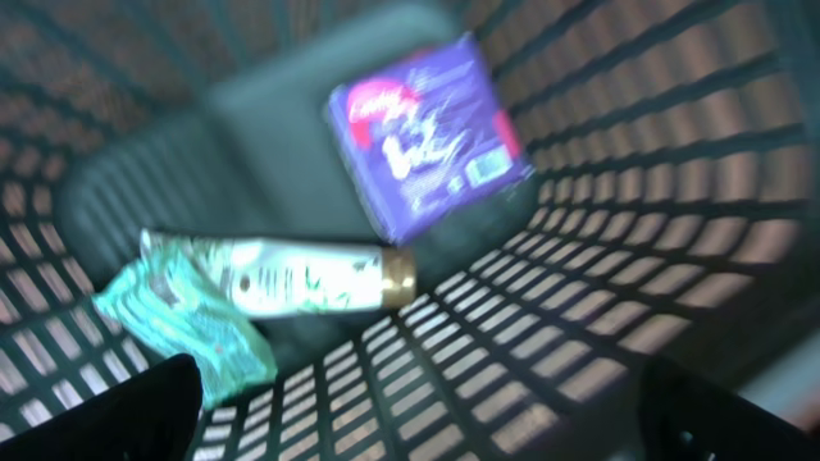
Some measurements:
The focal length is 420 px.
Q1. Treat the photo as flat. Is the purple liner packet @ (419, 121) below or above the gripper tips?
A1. Above

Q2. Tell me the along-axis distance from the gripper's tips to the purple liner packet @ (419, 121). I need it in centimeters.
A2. 24.1

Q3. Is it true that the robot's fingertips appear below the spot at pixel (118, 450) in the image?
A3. No

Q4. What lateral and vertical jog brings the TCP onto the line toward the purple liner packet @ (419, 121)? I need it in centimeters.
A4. 0.6 right and 1.1 up

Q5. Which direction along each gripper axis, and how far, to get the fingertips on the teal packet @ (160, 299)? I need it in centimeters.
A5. 17.3 left, 9.5 down and 16.5 forward

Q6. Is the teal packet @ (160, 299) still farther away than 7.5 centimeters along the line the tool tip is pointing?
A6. Yes

